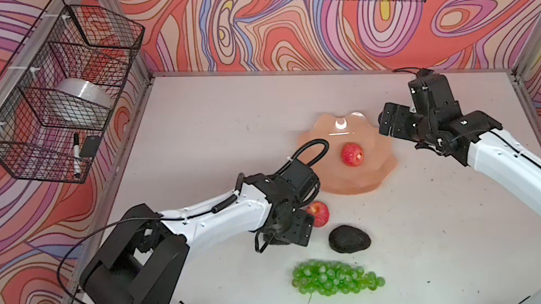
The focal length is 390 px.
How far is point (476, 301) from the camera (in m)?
0.821
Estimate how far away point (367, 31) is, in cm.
117.3
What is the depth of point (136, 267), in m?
0.469
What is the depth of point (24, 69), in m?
0.709
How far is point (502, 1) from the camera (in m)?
1.105
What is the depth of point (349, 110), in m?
1.074
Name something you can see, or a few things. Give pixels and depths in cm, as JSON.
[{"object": "green grape bunch", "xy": [315, 276], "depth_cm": 79.6}, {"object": "silver tape roll", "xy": [95, 92], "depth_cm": 75.0}]
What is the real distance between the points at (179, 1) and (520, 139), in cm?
101.8
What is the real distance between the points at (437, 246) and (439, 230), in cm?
3.8
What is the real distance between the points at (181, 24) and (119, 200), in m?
0.510
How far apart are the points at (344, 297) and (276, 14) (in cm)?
74.9
